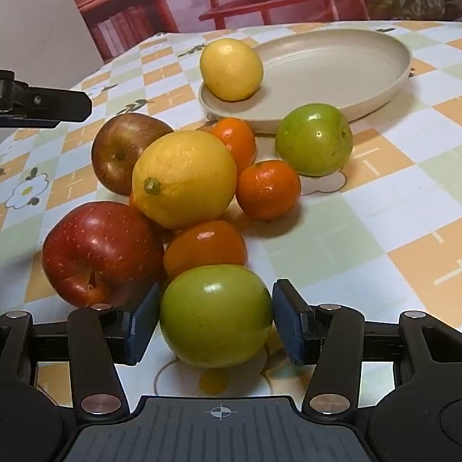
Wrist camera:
[request] Measured horizontally, which side edge of the photo is a shorter distance from the beige plate at (338, 64): left or right?
[reply] right
[request] Suppose the image is rotated 180 degrees. Which of the red apple at (101, 252) or the russet apple at (119, 151) would end up nearer the top edge?
[reply] the red apple
